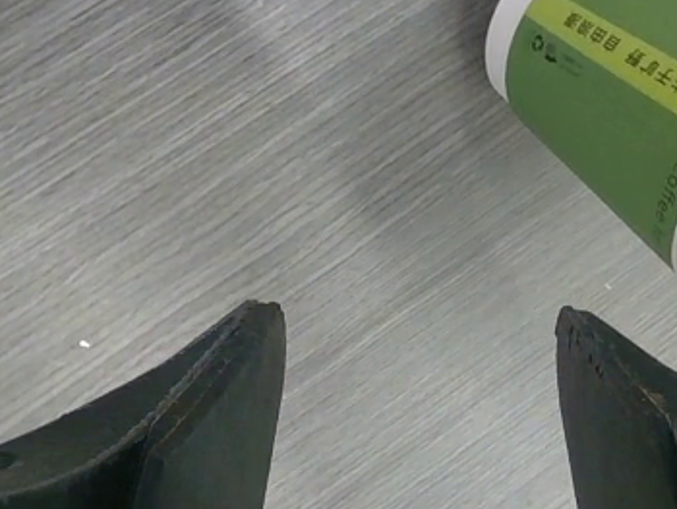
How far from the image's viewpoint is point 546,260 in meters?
0.308

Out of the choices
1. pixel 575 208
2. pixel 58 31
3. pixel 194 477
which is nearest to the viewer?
pixel 194 477

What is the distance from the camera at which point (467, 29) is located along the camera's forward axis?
258mm

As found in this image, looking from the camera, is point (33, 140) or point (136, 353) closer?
point (33, 140)

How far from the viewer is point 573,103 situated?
0.205m

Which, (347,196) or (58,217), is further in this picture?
(347,196)

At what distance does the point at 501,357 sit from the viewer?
0.321 meters

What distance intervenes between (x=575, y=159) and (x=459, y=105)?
67 millimetres

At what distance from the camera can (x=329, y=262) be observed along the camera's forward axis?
0.280m

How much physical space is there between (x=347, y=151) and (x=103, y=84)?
3.16 inches

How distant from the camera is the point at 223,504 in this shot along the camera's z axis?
112 millimetres

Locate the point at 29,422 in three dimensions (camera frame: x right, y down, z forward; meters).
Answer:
(-0.103, 0.057, 0.273)

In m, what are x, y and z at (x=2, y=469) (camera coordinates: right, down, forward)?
(-0.031, 0.020, 0.076)

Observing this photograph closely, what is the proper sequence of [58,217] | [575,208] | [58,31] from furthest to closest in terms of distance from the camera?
1. [575,208]
2. [58,217]
3. [58,31]

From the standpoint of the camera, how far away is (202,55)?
239 millimetres

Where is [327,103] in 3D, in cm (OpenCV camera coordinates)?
(-0.3, -5.1, 25.6)

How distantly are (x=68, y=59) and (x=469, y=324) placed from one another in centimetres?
17.7

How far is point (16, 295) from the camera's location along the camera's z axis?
0.254 metres

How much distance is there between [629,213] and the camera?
19.4cm

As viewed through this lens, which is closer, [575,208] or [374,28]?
[374,28]

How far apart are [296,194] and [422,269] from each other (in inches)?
2.36

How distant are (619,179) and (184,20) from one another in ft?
0.448

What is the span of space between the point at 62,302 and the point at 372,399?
0.403ft
